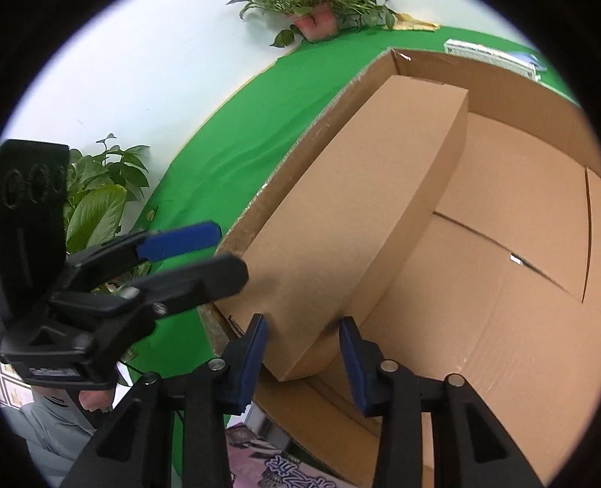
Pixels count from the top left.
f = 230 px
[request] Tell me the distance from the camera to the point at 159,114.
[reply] 46.5 cm.
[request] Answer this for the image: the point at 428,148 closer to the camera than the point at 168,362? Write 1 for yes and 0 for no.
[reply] 1
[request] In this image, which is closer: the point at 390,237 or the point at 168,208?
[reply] The point at 390,237.
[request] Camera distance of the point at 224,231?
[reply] 28.8 cm.
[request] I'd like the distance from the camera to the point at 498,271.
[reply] 11.9 cm.
